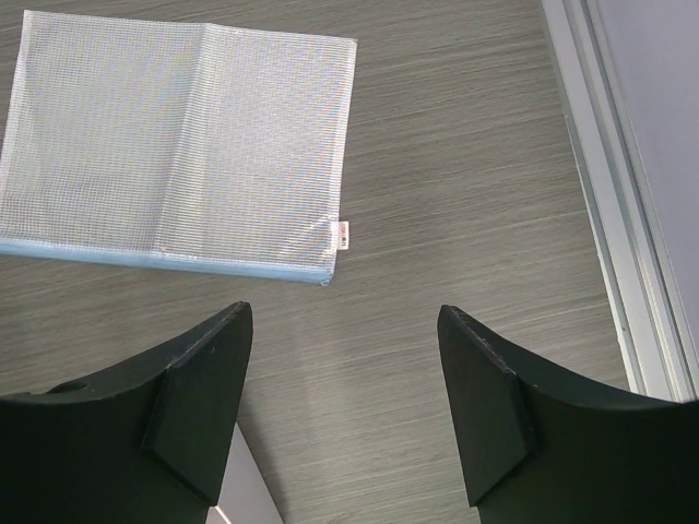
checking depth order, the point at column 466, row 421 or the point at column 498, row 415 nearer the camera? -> the point at column 498, row 415
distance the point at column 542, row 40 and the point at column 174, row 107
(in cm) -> around 36.5 cm
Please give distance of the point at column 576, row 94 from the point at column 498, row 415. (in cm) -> around 43.0 cm
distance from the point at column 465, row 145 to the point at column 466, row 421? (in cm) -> around 33.9 cm
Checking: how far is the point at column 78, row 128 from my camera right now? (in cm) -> around 40.4 cm
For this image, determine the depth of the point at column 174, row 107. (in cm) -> around 40.6 cm
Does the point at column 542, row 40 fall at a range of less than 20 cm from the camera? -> no
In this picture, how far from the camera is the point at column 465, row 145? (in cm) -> around 40.7 cm
